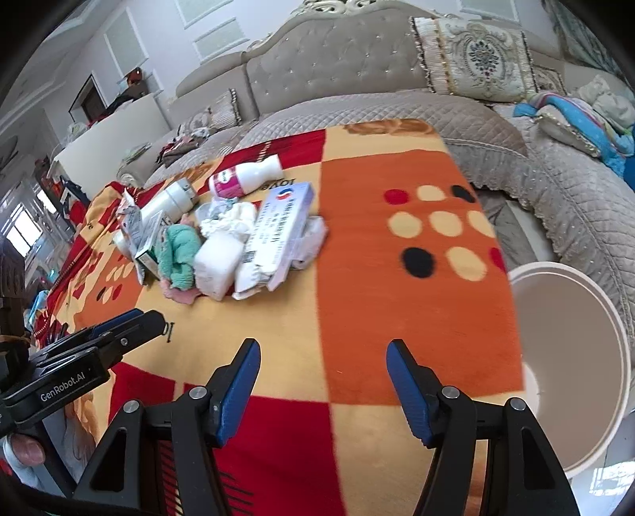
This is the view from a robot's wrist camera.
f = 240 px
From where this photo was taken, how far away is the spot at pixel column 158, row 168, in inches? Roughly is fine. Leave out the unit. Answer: 51
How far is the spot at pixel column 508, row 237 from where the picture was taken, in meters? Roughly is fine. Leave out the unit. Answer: 0.74
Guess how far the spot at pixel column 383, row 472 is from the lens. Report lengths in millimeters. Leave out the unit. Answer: 106
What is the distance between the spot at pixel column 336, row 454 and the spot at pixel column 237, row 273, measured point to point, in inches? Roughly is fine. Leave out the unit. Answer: 6
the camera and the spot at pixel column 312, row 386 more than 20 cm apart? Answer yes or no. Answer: No.
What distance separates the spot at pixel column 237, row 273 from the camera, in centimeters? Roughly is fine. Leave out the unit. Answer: 20
